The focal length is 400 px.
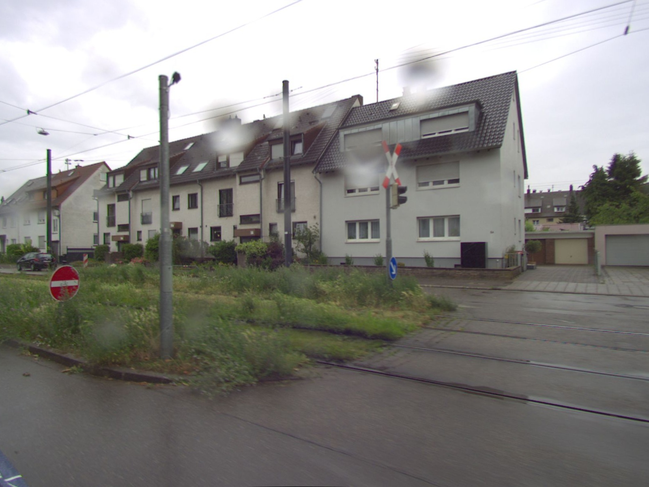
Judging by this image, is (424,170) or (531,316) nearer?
(531,316)

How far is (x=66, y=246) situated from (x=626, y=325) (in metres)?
50.5

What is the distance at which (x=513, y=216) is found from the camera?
23823 millimetres

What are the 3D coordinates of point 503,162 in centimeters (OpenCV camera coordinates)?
(909, -399, 2122)

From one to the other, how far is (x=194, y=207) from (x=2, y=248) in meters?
35.8

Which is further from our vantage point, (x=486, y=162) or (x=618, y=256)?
(x=618, y=256)

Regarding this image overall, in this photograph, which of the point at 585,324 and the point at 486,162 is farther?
the point at 486,162

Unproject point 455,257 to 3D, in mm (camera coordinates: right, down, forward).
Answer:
(6774, 675, 21454)

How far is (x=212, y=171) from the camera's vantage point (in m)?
31.9

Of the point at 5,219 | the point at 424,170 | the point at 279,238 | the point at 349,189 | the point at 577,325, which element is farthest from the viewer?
the point at 5,219

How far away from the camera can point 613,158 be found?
202 feet

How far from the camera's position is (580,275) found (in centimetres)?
1885

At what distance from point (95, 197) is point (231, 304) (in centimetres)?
4508

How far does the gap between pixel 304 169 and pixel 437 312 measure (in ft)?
61.6

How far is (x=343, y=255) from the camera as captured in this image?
81.9 feet

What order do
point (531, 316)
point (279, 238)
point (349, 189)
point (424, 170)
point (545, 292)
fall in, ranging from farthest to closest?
point (279, 238) > point (349, 189) > point (424, 170) > point (545, 292) > point (531, 316)

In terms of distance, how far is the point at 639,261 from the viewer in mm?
25137

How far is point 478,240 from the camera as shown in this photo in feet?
68.6

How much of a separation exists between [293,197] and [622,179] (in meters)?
55.7

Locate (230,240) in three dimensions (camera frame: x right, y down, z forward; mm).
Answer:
(-7134, -255, 30145)

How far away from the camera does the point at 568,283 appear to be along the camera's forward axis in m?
15.5

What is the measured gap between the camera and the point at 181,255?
29056mm

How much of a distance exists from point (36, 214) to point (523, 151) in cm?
5181
